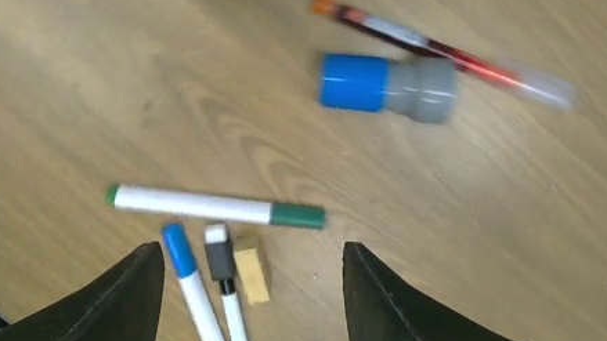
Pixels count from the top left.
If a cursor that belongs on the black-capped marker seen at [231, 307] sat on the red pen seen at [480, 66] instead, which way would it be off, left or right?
Right
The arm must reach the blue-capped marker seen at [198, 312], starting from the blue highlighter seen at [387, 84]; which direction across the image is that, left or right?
Left
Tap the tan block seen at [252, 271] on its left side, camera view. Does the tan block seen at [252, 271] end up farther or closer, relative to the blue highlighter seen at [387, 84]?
Closer
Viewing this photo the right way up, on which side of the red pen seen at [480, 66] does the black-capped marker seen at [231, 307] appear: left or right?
Left
